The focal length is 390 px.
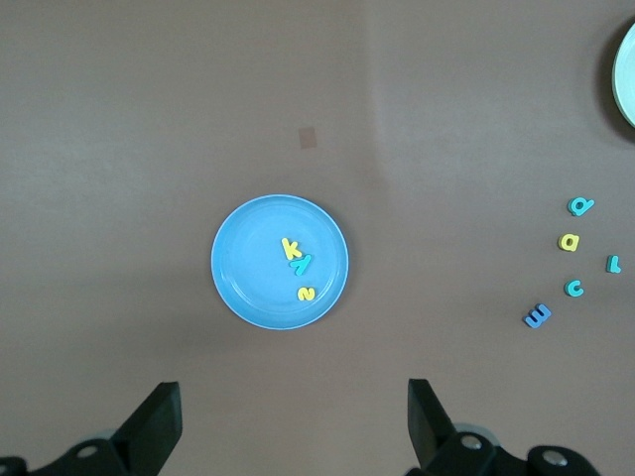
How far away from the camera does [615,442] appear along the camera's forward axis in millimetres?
614

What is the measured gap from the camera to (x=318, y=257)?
22.54 inches

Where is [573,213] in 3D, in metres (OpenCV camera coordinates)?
(0.378, -0.043, 0.569)

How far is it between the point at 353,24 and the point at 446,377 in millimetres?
545

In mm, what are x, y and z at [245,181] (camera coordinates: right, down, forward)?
(-110, -89, 564)

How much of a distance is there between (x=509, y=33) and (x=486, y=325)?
0.429 meters

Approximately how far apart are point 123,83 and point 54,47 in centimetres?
10.7

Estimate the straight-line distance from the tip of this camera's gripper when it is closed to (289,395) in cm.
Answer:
47.6

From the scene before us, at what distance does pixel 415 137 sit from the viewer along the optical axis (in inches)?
21.95

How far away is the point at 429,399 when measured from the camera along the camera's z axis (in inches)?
5.13

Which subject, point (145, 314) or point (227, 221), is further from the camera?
point (145, 314)

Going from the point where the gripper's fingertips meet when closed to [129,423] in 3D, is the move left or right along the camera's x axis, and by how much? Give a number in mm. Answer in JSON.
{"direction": "left", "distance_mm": 48}

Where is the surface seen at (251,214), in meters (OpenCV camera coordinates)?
(-0.101, -0.040, 0.560)

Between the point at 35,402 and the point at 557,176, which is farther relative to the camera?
the point at 35,402

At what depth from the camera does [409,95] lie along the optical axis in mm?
550

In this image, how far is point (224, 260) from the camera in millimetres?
563

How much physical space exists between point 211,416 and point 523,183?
23.52 inches

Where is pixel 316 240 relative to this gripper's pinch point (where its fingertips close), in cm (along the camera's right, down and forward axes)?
(0.4, -6.5, 40.6)

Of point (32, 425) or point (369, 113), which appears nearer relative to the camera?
point (369, 113)

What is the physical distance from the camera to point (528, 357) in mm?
598

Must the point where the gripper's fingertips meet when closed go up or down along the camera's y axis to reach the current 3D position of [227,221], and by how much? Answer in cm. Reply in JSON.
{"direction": "up", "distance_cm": 9.2}

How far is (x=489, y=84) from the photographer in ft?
1.802

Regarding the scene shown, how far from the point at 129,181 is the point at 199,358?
28.7 cm

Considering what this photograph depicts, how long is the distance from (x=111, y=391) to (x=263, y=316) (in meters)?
0.274

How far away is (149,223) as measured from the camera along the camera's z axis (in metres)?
0.571
